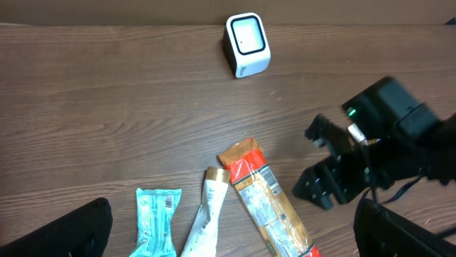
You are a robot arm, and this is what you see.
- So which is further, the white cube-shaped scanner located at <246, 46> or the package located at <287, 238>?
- The white cube-shaped scanner
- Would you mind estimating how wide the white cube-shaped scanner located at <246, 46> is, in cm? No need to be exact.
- 10 cm
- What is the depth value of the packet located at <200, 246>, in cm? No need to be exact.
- 43 cm
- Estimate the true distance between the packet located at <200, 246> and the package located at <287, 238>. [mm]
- 171 mm
